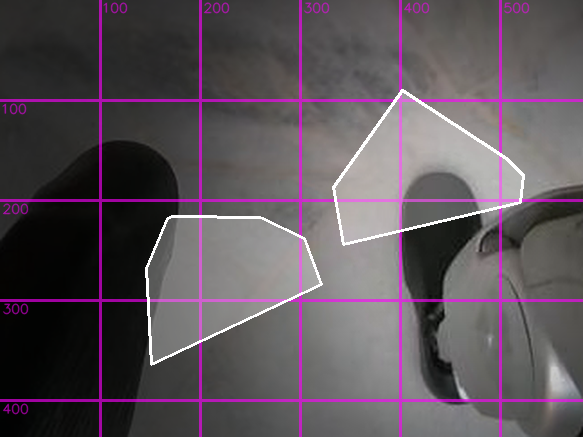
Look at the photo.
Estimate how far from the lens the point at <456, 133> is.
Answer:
The camera depth at the point at <456, 133> is 0.602 m.
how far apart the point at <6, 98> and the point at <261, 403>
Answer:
The real-world distance between the point at <6, 98> and the point at <261, 403> is approximately 0.343 m.
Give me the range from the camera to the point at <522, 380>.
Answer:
The distance between the lens and the point at <522, 380> is 0.271 m.
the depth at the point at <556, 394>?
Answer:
The point at <556, 394> lies at roughly 0.251 m from the camera.
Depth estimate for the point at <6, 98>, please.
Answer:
The camera is separated from the point at <6, 98> by 0.651 m.
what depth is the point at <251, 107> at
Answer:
In this image, the depth of the point at <251, 107> is roughly 0.623 m.
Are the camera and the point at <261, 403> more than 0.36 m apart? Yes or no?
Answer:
yes
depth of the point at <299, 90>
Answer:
From where the picture was taken, the point at <299, 90> is about 0.616 m away.
